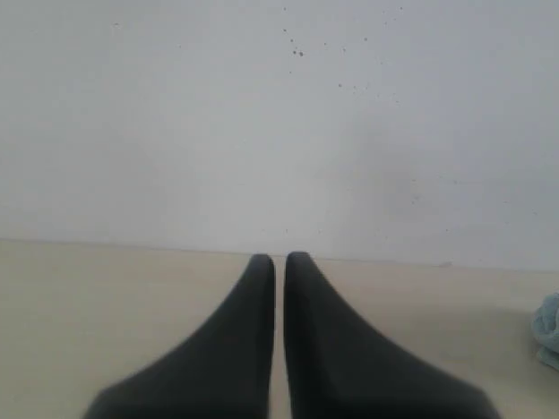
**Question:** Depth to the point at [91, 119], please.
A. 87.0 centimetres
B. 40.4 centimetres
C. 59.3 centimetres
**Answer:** C

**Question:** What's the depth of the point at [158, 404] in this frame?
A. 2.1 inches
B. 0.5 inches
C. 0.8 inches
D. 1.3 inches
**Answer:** A

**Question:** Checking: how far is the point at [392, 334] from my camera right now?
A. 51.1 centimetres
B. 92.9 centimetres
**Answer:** A

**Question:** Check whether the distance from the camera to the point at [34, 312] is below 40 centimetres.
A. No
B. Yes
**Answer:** A

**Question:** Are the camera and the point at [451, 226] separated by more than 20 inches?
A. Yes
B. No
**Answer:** A

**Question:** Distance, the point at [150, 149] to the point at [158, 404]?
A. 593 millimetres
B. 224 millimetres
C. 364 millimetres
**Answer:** A

